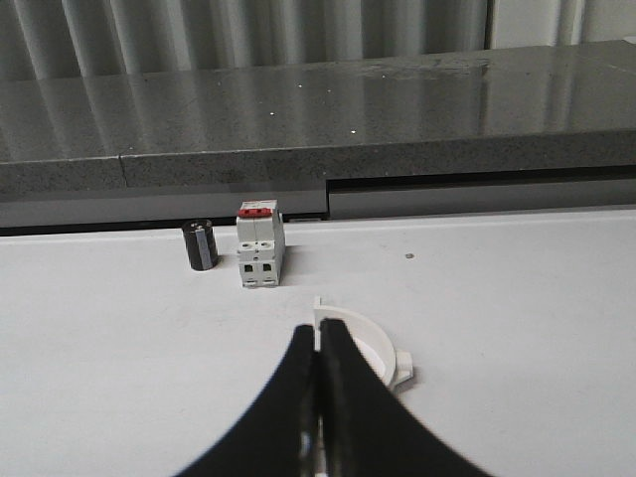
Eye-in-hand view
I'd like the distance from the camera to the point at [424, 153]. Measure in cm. 52.5 centimeters.
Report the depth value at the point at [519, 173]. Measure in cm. 55.4 centimeters.
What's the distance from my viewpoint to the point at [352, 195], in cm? 57.0 centimeters or so.
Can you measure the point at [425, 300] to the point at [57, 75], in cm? roughly 106.0 centimeters
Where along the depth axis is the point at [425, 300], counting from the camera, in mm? 430 millimeters from the camera.
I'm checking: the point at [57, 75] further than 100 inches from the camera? no
